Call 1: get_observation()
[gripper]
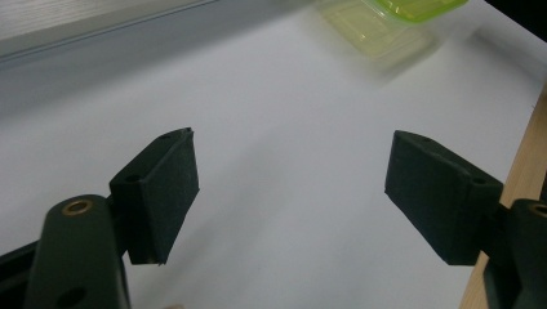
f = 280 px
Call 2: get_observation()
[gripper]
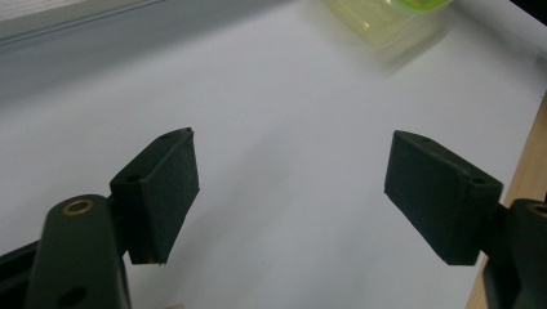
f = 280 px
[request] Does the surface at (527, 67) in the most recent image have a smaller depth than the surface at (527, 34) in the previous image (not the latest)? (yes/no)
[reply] yes
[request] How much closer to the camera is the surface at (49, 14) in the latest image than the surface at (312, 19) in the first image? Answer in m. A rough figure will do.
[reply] 0.11 meters
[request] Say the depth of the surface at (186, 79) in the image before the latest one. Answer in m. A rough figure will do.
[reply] 0.19 meters
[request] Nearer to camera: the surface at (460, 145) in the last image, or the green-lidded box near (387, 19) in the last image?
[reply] the surface at (460, 145) in the last image
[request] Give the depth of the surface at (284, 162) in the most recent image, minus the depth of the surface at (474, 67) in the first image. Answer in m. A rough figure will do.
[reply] -0.16 meters
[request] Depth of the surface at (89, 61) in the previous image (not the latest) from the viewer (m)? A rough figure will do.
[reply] 0.18 meters
